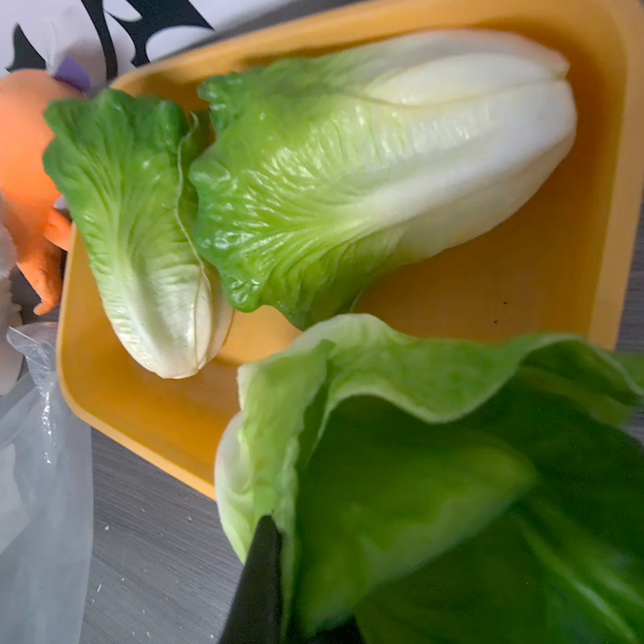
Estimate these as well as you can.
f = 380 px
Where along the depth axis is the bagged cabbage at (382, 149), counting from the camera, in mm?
About 152 mm.
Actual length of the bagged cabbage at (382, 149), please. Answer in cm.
About 17 cm.
